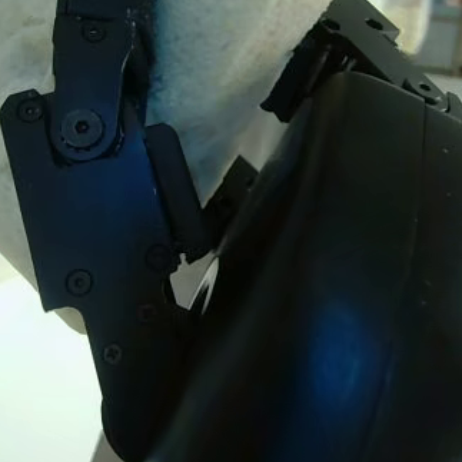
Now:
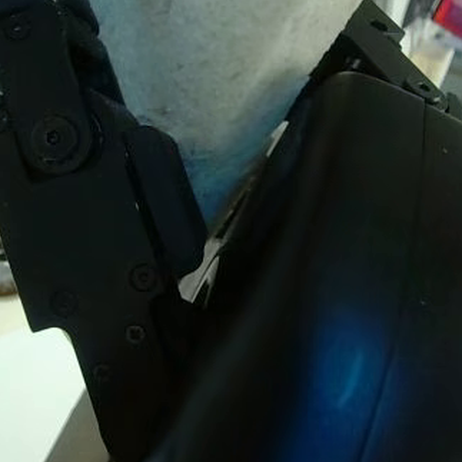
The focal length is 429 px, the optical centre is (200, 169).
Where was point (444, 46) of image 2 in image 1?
out of view
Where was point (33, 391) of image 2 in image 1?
[62, 397]
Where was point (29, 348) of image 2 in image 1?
[46, 353]
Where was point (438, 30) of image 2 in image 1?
out of view
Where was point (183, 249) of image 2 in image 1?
moved
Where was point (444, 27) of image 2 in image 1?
out of view
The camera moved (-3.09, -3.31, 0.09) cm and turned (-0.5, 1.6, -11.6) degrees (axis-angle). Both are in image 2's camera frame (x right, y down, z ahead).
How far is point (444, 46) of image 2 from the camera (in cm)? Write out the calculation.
In image 1: out of view, so can't triangulate
Depth by eye ≈ 149.9 cm
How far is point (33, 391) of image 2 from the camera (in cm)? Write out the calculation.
In image 1: (62, 397)
Lens distortion: small
Without the rotation = (62, 397) rotated by (0.5, -1.6, 11.6) degrees = (6, 361)
Shift in y = 361 - 391 = -30 px
Pixels from centre = 361 - 169 = 192 px
Depth = (focal length * move down - pixels from centre * move ahead) / shift = (429 * (-3.31) - 192 * 0.09) / (-30) = (-1419.99 - 17.28) / (-30) = -1437.27 / (-30) = 47.9 cm
